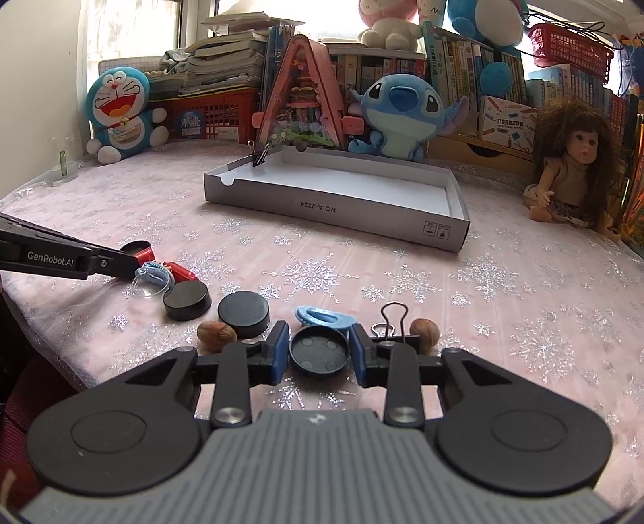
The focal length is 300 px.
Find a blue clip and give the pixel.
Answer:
(324, 317)

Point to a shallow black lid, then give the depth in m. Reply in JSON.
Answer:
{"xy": [319, 352], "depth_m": 0.146}

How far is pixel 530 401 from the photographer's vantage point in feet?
0.17

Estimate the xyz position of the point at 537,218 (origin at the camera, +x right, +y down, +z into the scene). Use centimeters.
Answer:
(35.5, -6.1, 39.0)

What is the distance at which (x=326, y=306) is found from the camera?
0.678ft

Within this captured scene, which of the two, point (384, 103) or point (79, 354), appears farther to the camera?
point (384, 103)

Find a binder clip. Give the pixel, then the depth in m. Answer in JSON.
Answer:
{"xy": [392, 327], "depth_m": 0.193}

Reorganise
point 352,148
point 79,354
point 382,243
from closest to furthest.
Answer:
point 79,354, point 382,243, point 352,148

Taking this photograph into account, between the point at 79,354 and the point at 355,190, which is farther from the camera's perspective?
the point at 355,190

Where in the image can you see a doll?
(575, 161)

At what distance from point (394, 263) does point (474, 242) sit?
0.381 ft

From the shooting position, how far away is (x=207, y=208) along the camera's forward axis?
0.34 metres

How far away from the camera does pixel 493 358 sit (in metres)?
0.17

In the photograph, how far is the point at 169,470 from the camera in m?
0.04

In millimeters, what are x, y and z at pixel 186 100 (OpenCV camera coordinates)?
(-328, -389, 625)

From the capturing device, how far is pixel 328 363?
0.14 meters

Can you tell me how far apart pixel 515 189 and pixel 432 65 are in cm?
30.5

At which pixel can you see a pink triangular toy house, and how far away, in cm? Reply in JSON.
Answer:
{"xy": [300, 96], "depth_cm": 49.8}

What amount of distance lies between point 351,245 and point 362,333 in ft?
0.54

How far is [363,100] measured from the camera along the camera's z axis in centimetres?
47.9

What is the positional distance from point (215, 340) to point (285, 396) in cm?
5.0

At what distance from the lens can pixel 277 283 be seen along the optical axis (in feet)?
0.73

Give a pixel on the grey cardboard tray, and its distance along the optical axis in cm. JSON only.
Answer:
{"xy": [333, 210], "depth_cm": 29.9}
